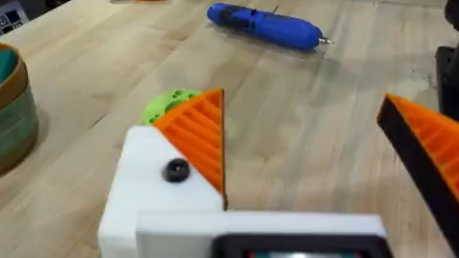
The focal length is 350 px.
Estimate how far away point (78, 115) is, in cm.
44.5
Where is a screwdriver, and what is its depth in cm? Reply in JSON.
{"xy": [289, 31], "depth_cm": 53.8}
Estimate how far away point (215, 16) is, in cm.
61.9
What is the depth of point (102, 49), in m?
0.578
